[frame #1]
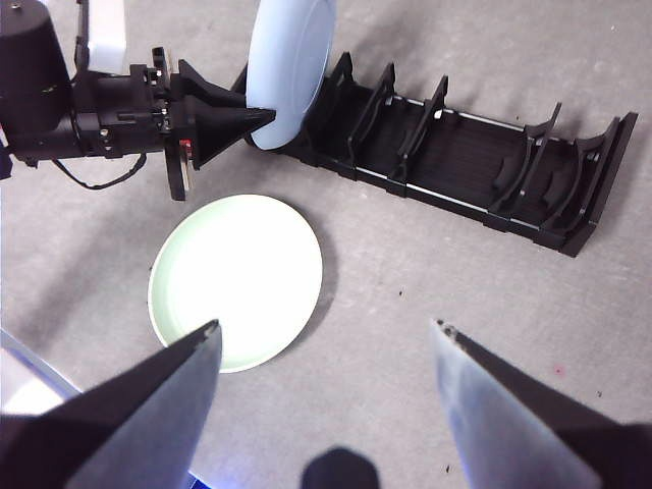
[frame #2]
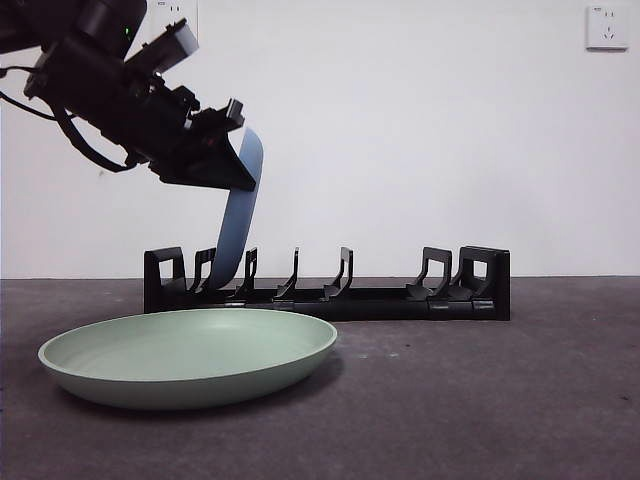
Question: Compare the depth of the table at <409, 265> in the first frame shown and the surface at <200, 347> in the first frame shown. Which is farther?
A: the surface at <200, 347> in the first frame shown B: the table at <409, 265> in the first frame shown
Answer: B

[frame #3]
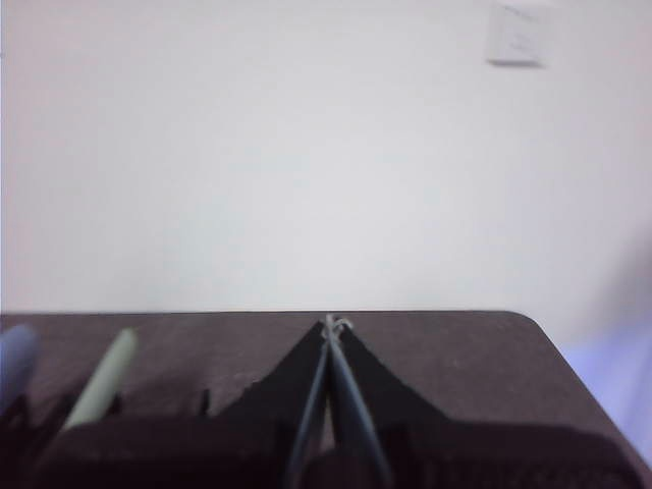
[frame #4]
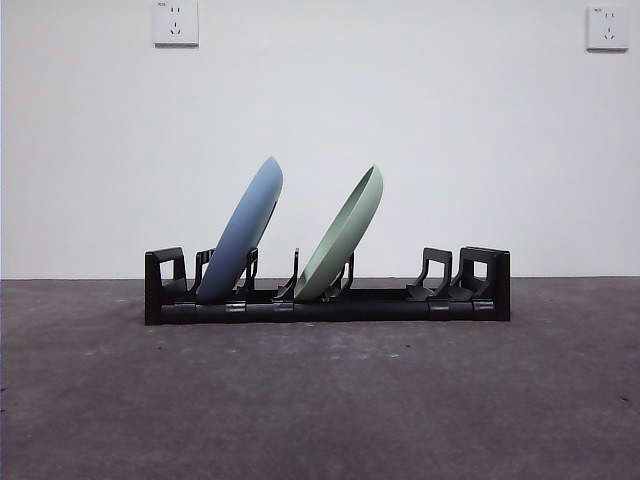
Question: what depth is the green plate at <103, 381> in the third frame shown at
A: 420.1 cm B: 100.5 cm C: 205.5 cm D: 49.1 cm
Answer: D

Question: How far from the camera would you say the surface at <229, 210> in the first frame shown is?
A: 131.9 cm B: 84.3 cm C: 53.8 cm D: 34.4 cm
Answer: C

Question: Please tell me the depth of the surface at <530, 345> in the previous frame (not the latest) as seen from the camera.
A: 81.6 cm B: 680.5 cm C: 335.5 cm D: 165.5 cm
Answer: A

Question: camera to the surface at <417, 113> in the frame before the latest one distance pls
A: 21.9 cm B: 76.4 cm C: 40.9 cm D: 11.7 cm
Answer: B

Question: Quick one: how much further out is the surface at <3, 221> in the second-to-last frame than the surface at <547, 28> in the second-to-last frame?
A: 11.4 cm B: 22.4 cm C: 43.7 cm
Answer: A

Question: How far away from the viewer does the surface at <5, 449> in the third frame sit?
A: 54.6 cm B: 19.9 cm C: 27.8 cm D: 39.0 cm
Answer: A

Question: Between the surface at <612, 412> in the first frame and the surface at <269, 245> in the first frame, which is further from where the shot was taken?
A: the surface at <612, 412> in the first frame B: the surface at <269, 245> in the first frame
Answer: B

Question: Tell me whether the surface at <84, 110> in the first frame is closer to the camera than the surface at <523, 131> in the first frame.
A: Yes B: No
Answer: A

